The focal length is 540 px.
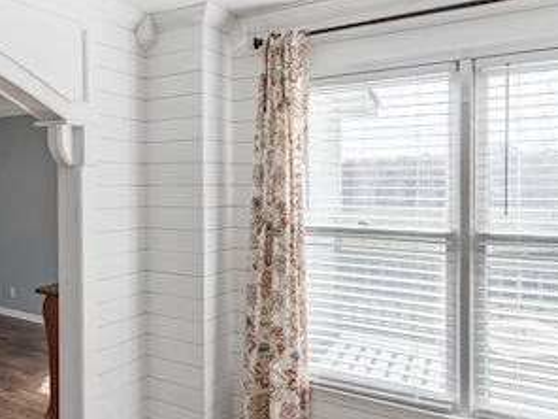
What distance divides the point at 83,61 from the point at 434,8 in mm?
1660

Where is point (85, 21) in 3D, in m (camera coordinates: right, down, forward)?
(-0.96, -0.94, 2.57)

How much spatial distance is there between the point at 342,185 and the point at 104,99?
1.32 metres

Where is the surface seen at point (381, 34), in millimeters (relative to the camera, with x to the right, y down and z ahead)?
(467, -847, 2815)

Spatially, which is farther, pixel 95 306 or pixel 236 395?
pixel 236 395

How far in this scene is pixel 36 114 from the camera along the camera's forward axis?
2.44 meters

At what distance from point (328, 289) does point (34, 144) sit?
4.46 m

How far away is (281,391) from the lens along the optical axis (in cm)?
287

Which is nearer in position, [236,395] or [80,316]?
[80,316]

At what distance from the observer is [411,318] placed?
2834 mm

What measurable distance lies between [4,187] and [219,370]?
14.7ft

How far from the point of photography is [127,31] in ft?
9.40

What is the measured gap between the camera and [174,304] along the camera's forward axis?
116 inches

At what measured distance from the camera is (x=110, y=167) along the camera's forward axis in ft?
9.00

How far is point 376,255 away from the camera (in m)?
2.90

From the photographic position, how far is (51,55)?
2.35 meters

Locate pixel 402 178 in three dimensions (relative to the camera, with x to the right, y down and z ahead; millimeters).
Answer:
(568, -150, 2834)

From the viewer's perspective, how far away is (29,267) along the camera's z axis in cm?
597

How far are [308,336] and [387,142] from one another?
3.55 ft

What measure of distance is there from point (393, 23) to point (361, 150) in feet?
2.01

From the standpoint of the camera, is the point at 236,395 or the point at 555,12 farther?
the point at 236,395
